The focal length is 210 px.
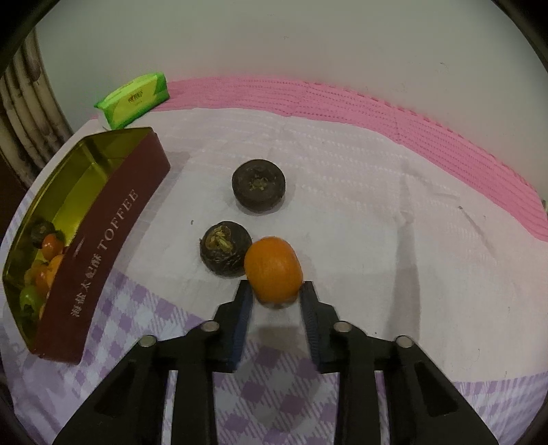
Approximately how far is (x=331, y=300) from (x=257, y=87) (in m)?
0.347

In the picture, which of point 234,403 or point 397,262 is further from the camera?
point 397,262

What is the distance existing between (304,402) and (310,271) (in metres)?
0.090

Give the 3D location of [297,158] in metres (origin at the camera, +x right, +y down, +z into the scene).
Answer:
(0.022, -0.073, 0.200)

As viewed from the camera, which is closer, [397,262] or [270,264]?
[270,264]

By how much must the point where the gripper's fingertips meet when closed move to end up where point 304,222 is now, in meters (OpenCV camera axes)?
(0.021, -0.044, 0.034)

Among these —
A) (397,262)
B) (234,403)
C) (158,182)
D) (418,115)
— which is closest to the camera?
(234,403)

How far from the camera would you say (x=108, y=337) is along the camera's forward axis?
113mm

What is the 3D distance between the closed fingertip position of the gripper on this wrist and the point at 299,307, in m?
0.019

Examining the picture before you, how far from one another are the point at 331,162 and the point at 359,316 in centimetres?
14.4

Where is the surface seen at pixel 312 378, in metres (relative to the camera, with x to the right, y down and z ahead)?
(0.023, 0.091, 0.106)

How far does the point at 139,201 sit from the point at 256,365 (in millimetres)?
165

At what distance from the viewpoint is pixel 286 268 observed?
0.110 m

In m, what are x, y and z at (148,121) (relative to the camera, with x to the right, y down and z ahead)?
(-0.214, -0.187, 0.273)

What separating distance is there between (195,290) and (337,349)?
0.347 feet

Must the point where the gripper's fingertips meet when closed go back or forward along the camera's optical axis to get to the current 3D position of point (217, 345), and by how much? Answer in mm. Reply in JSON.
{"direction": "back", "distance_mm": 62}

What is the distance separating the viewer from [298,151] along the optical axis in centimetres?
20.6

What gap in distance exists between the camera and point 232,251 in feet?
0.417

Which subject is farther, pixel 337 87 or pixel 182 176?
pixel 337 87

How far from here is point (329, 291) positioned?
0.445 ft

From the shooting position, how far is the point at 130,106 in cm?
25.4

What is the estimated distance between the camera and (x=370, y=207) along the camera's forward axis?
0.168m

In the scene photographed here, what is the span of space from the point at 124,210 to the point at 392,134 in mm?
318

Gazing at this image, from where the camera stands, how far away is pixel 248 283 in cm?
11.5

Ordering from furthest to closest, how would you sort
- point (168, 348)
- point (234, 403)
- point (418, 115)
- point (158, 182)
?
point (418, 115), point (158, 182), point (234, 403), point (168, 348)

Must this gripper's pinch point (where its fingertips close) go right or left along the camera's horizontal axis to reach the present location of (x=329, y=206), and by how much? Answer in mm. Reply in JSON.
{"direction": "right", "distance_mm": 44}

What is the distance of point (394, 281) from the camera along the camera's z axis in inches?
5.29
